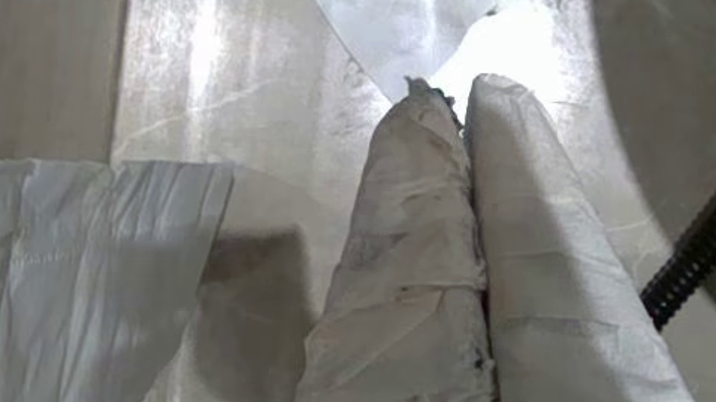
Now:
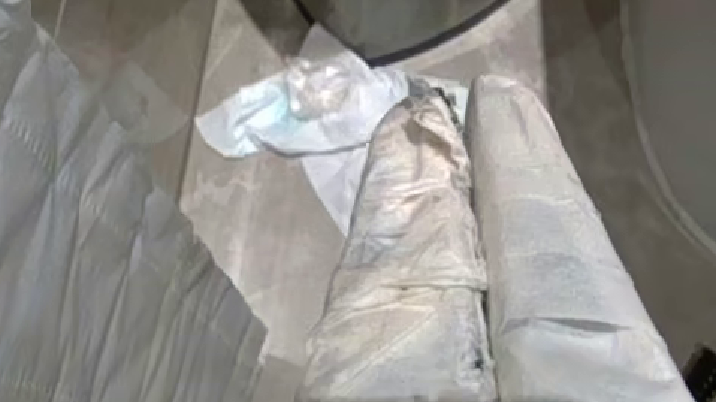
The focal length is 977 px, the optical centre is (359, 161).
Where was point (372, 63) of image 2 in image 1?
out of view
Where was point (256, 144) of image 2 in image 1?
out of view
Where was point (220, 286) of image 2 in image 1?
[172, 182]
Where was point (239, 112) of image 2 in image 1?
out of view
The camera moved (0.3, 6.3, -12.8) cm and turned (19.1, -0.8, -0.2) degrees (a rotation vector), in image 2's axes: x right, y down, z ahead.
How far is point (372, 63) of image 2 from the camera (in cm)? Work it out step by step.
Same point in image 1: out of view, so can't triangulate
Estimated depth ≈ 76.6 cm
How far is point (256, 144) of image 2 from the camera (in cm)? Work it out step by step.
Same point in image 1: out of view, so can't triangulate
Estimated depth ≈ 76.0 cm
